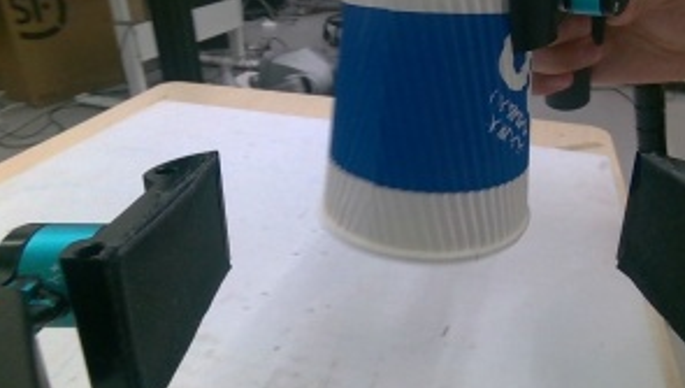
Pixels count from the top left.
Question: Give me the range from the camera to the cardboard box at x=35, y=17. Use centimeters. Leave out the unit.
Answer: 222.5

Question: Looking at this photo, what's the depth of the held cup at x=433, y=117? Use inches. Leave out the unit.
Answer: 5.5

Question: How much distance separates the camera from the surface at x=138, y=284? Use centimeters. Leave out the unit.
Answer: 6.8

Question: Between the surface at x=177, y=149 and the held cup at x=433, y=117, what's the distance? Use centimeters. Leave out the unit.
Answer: 40.1

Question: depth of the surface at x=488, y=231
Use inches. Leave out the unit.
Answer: 6.0

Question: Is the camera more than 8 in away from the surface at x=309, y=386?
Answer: yes

